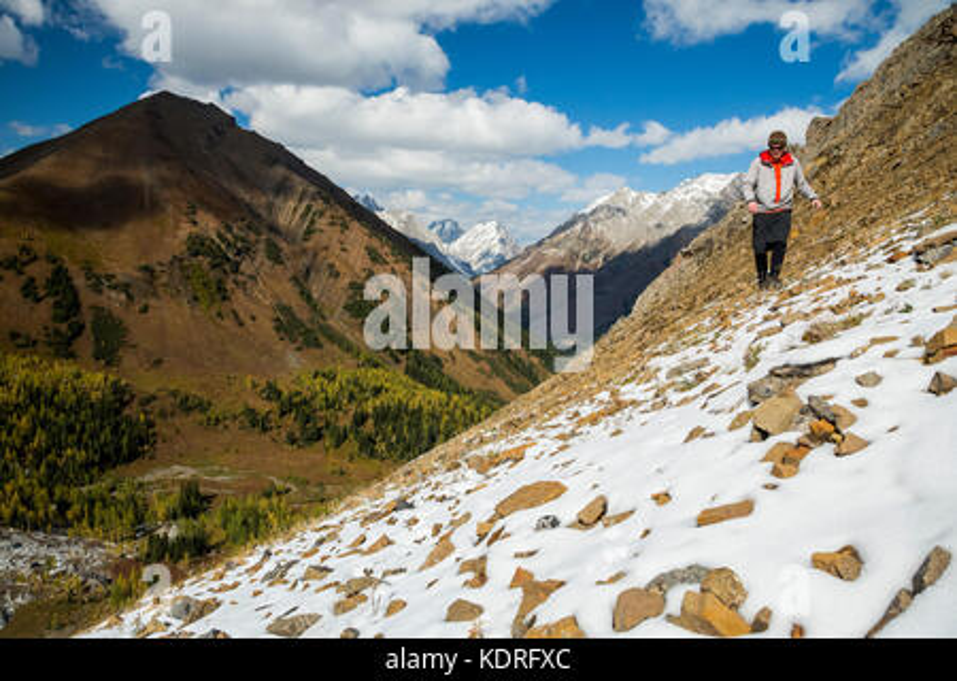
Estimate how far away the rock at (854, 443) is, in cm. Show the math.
Endpoints: (834, 453), (869, 442)
Physical size ≈ 40.7 cm
Apparent size = sqrt((869 - 834)^2 + (453 - 442)^2) = 37 px
Focal length ≈ 490 px
Distance = focal length * physical size / apparent size = 490 * 40.7 / 37 = 539.0 cm
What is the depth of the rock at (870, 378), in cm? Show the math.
Endpoints: (857, 384), (882, 376)
Physical size ≈ 34.7 cm
Apparent size = sqrt((882 - 857)^2 + (384 - 376)^2) = 26 px
Distance = focal length * physical size / apparent size = 490 * 34.7 / 26 = 654.0 cm
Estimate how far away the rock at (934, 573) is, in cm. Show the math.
Endpoints: (946, 548), (913, 594)
Physical size ≈ 40.4 cm
Apparent size = sqrt((946 - 913)^2 + (594 - 548)^2) = 57 px
Distance = focal length * physical size / apparent size = 490 * 40.4 / 57 = 347.3 cm
